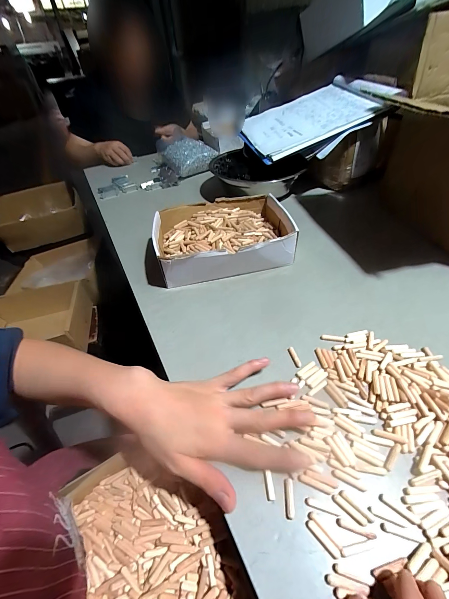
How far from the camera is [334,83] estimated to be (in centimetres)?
65.7

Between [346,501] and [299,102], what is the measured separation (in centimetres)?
80.0

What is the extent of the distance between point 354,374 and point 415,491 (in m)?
0.12

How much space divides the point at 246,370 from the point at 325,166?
541mm

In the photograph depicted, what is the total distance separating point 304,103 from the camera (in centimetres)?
64.4

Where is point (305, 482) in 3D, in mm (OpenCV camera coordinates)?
(77, 173, 246)

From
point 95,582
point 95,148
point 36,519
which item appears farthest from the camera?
point 95,148

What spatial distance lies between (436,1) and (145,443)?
2.938 feet

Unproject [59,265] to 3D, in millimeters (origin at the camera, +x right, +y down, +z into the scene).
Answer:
(-632, -131, 994)

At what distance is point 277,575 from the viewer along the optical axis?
20.8 cm

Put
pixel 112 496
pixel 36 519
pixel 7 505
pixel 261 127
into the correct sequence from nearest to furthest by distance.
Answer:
pixel 7 505
pixel 36 519
pixel 112 496
pixel 261 127

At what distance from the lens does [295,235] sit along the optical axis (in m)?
0.43

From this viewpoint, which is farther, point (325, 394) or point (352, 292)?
point (352, 292)

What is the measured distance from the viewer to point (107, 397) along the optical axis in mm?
272

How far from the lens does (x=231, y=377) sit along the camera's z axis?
303mm

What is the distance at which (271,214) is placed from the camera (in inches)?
21.06

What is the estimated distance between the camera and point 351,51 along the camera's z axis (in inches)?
23.86

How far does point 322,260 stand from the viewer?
47.8 centimetres

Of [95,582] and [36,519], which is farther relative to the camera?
[95,582]

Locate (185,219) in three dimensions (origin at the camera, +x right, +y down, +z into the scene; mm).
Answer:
(-80, -164, 534)

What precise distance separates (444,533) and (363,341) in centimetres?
18.9

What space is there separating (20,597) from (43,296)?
74.7 centimetres
